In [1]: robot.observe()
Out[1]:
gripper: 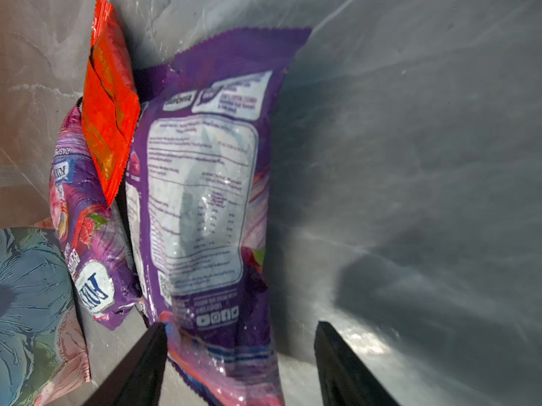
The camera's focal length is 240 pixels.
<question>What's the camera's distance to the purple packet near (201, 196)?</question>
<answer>8.3 centimetres.</answer>
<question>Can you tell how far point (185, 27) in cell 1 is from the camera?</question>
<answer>12.7 centimetres.</answer>
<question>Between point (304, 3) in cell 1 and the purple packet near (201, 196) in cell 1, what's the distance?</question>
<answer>8.1 centimetres.</answer>
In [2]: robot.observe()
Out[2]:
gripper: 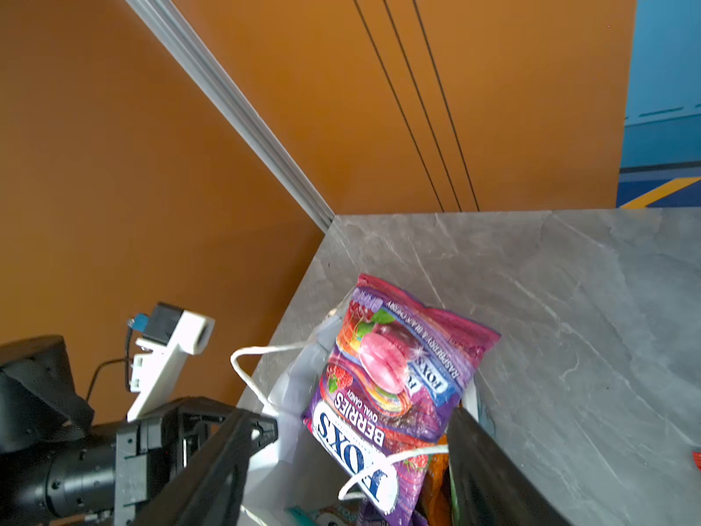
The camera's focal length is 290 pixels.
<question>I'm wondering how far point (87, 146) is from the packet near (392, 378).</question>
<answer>56.5 centimetres.</answer>
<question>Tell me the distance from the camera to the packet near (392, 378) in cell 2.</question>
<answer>22.3 centimetres.</answer>
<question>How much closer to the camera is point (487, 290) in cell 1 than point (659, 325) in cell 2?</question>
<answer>27.8 centimetres.</answer>
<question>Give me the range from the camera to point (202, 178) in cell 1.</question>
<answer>8.1 centimetres.</answer>
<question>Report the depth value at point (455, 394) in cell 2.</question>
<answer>20.3 centimetres.</answer>
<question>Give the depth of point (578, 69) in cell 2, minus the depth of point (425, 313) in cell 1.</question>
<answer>24.7 centimetres.</answer>
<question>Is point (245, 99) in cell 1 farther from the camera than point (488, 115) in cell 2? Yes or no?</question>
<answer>No.</answer>
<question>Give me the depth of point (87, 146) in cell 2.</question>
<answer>45.9 centimetres.</answer>
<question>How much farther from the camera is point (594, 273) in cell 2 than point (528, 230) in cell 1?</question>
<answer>35.1 centimetres.</answer>
